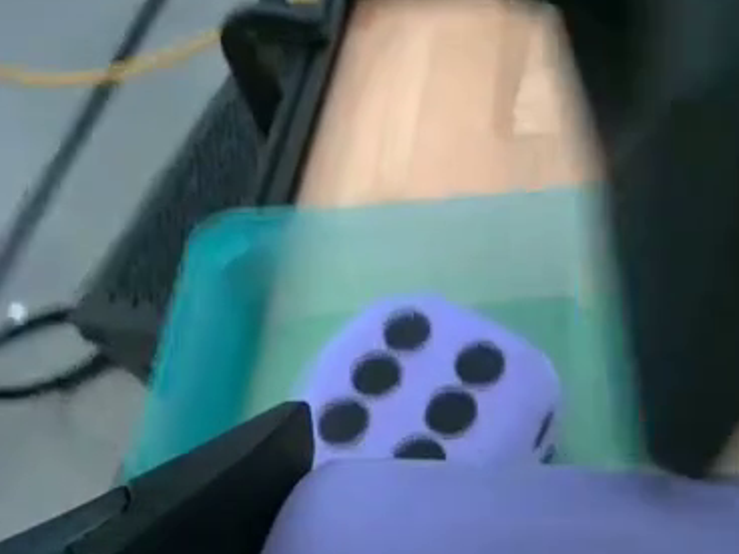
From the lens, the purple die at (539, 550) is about 0.06 m away.
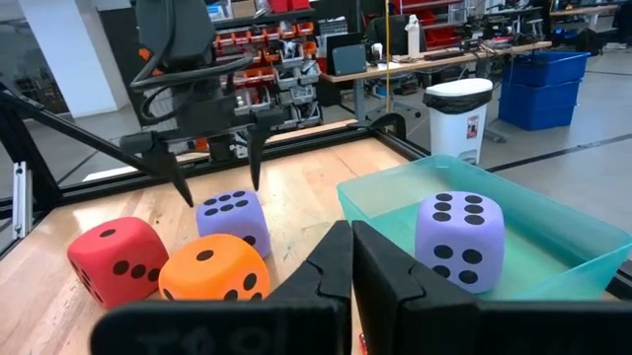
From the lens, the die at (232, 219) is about 0.40 m away.
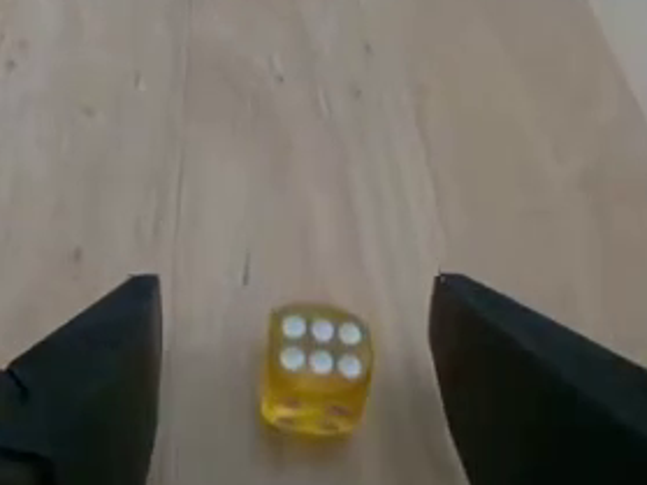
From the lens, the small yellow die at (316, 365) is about 0.11 m away.
